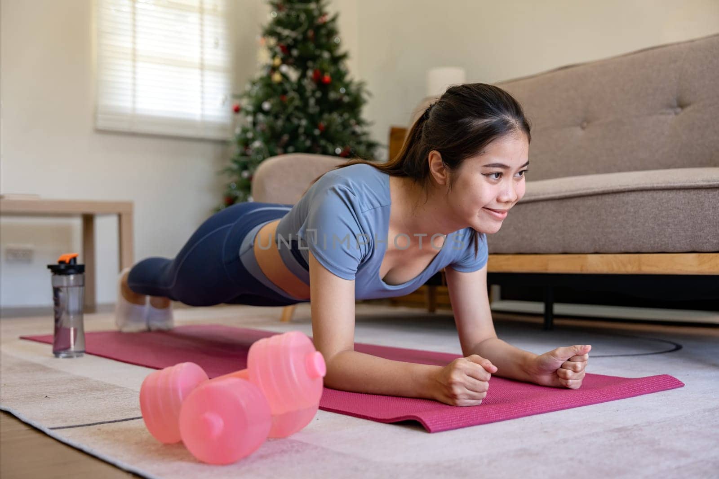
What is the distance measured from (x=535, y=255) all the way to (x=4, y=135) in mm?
3153

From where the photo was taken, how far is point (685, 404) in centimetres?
116

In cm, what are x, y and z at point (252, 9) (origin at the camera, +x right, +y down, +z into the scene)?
(-72, -156, 473)

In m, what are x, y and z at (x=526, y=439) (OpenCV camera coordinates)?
(0.22, 0.26, 0.93)

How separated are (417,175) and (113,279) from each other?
134 inches

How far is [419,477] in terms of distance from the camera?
760mm

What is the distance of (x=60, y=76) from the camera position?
159 inches

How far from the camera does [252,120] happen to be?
423 cm

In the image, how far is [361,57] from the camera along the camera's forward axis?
201 inches

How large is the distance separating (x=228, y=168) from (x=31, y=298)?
1.35 metres

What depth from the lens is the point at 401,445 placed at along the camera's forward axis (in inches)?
35.3

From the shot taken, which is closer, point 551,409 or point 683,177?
point 551,409

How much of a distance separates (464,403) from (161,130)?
12.2 ft

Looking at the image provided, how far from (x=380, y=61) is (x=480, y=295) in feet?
12.2

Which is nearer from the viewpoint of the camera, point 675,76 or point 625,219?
point 625,219

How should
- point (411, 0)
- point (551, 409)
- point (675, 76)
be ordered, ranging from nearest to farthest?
point (551, 409) → point (675, 76) → point (411, 0)

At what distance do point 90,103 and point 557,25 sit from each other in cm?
268

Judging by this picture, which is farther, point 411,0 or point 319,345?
point 411,0

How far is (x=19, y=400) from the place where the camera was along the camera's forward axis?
126cm

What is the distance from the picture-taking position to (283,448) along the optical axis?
90 cm

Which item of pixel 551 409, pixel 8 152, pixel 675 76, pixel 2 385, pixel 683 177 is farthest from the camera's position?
pixel 8 152

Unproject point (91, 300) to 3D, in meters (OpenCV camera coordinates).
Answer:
(-1.54, 0.35, 4.04)

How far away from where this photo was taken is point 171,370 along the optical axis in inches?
36.2
